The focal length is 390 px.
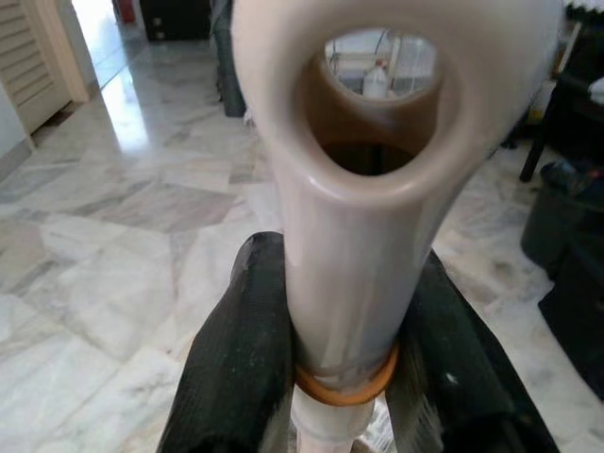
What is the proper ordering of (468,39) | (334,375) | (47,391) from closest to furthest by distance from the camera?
(468,39)
(334,375)
(47,391)

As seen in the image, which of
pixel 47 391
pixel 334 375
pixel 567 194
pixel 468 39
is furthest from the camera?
pixel 567 194

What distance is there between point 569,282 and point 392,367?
3.507ft

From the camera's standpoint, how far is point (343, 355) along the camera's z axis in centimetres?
6.3

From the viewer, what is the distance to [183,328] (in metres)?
0.99

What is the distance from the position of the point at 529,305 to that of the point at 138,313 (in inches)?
42.08

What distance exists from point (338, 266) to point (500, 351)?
0.103 feet

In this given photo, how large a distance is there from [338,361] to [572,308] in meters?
1.07

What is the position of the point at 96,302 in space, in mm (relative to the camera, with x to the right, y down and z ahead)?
(-578, 218, 1064)

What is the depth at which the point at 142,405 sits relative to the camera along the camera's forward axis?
848mm

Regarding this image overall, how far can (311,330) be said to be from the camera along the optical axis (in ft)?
0.20

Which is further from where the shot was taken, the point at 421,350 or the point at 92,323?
the point at 92,323

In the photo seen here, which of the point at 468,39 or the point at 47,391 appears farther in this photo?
the point at 47,391

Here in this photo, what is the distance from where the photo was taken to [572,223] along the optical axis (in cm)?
104.3

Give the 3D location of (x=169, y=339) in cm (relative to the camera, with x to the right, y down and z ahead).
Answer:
(-34.4, 29.2, 97.3)

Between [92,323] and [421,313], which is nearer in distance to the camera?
[421,313]

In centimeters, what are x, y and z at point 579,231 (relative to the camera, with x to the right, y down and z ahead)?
(74.5, 2.1, 103.9)

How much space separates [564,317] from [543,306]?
9.0 cm

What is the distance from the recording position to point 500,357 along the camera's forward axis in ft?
0.20

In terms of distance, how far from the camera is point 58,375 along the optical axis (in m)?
0.90

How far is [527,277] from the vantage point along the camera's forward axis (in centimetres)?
114.1

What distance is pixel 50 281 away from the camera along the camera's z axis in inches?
44.11
